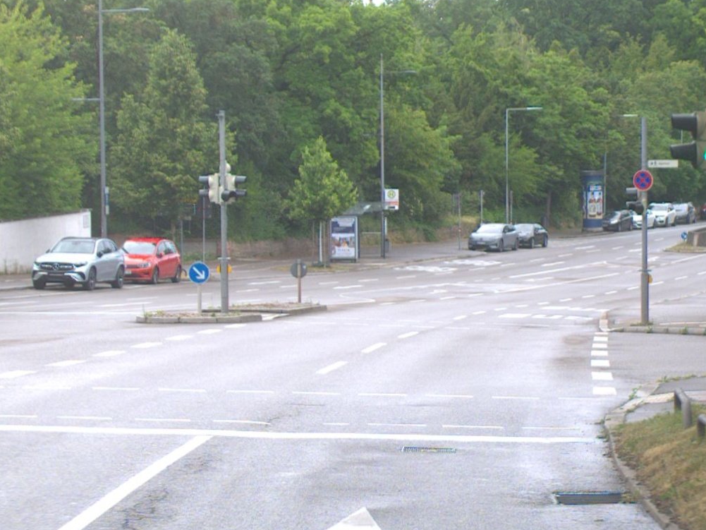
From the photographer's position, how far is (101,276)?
248 feet

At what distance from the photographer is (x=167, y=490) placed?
1540 centimetres

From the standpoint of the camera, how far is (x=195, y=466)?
17322mm

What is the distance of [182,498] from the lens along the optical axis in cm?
1503

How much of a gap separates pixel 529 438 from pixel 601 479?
3898 millimetres

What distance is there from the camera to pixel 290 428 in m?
21.3

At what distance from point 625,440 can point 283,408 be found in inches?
170

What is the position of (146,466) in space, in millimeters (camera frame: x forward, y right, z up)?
(17376, -1488, -1442)

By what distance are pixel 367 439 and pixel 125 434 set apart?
1996 mm

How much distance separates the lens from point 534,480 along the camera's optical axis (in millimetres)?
16917

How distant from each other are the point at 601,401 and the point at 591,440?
5.36 meters

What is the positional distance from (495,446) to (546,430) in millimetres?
1977

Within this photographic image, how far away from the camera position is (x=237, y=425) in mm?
21254

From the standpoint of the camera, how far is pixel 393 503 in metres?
15.0

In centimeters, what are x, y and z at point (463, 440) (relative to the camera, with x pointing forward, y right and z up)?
(2015, 92, -145)

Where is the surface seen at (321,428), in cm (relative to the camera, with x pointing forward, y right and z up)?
(2130, -27, -143)

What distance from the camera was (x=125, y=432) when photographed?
20.0m

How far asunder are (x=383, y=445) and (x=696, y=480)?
15.0 feet
